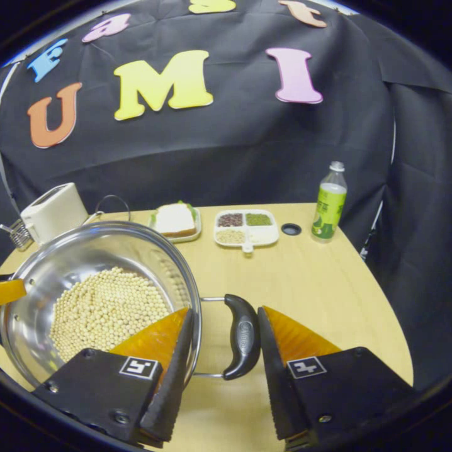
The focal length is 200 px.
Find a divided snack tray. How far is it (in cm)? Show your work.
Location: (261, 235)
Edges: (214, 231), (278, 231)
Size in the image = 278 - 214 = 64 px
Real size ≈ 16.0 cm
Distance = focal length × real size / size in the image = 200 × 16.0 / 64 = 50.0 cm
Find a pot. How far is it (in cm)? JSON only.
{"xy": [102, 246], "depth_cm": 23.5}
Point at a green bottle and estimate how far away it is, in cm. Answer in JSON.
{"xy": [334, 184], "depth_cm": 36.4}
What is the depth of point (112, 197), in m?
0.736
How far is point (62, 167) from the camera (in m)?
0.624
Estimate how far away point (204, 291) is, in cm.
36.5
